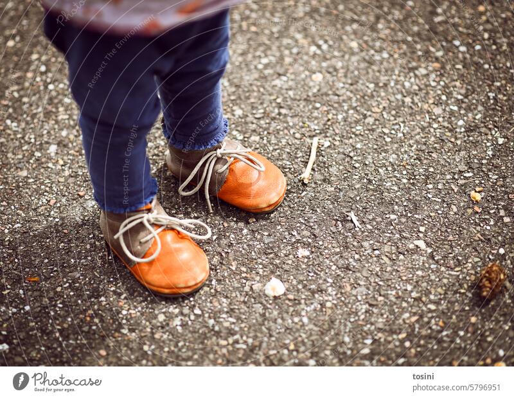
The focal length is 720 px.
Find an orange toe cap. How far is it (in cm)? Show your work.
Pixel: (173, 265)
Edge pixels: (134, 276), (206, 256)
Span in pixels = √((206 - 134)² + (276 - 256)²) = 75 px
Real span ≈ 7.6 cm
Distance from the camera = focal length · real span / span in pixels = 720 · 7.6 / 75 = 73.0 cm
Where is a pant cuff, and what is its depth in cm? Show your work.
Pixel: (131, 205)
Edge pixels: (101, 209), (156, 194)
Span in pixels = √((156 - 101)² + (209 - 194)²) = 57 px
Real span ≈ 5.6 cm
Distance from the camera = focal length · real span / span in pixels = 720 · 5.6 / 57 = 70.7 cm
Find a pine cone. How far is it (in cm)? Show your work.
Pixel: (491, 280)
Edge pixels: (484, 299), (498, 263)
Span in pixels = √((498 - 484)² + (299 - 263)²) = 39 px
Real span ≈ 3.9 cm
Distance from the camera = focal length · real span / span in pixels = 720 · 3.9 / 39 = 72.0 cm
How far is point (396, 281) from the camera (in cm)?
75.7
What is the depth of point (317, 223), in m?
0.81
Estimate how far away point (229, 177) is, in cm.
79.5
